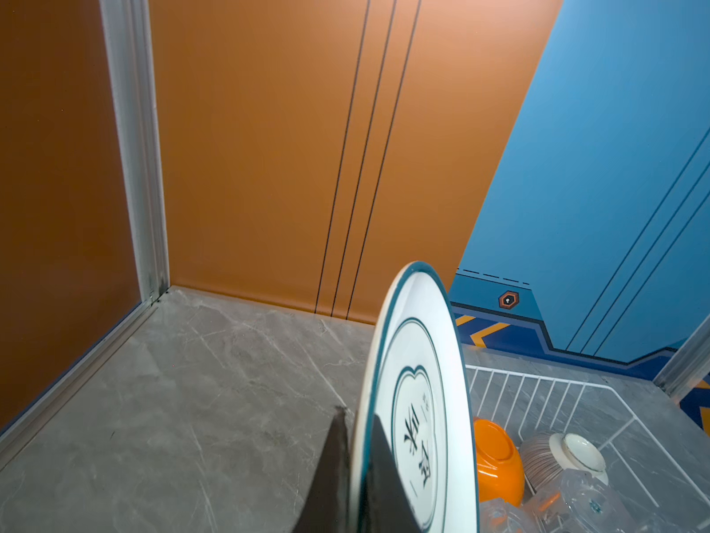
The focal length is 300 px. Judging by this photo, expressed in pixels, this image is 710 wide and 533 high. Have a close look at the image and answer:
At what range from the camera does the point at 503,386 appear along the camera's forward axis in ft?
1.922

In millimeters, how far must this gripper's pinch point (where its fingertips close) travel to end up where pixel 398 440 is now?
36

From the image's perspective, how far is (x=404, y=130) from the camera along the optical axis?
509 millimetres

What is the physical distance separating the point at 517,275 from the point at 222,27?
67.5 centimetres

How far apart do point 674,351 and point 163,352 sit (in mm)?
1094

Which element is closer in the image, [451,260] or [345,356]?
[345,356]

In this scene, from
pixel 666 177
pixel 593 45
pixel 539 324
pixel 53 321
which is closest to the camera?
pixel 53 321

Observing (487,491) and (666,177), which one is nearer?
(487,491)

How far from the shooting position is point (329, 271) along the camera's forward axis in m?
0.636

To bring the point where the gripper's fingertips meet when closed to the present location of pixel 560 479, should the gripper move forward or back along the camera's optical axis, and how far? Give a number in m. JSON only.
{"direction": "forward", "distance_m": 0.229}

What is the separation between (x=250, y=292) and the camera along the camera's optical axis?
66.2cm

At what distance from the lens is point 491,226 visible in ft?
1.912

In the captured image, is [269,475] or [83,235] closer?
[269,475]

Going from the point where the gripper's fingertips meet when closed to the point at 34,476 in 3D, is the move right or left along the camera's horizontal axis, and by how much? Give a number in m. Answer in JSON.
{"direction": "left", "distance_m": 0.346}

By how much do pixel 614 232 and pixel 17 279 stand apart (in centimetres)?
94.4

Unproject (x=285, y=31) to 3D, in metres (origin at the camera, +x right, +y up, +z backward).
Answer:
(-0.106, 0.335, -0.450)

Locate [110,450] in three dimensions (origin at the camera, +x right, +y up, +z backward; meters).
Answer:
(-0.293, -0.205, -0.362)

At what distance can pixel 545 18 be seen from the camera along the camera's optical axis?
17.15 inches

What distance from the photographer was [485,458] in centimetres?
36.6

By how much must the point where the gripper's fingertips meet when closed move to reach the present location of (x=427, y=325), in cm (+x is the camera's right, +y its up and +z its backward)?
(4.1, 1.8, -7.4)

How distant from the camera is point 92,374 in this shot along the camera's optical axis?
43.4 centimetres

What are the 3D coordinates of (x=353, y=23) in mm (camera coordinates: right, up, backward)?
(-3, 342, -443)

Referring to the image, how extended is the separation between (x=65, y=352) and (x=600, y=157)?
0.912 metres

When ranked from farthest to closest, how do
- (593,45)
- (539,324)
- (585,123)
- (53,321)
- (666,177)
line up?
(539,324) > (666,177) > (585,123) > (593,45) > (53,321)

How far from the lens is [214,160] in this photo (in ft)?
1.764

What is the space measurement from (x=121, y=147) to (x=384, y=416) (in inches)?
23.06

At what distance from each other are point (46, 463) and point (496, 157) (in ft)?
2.405
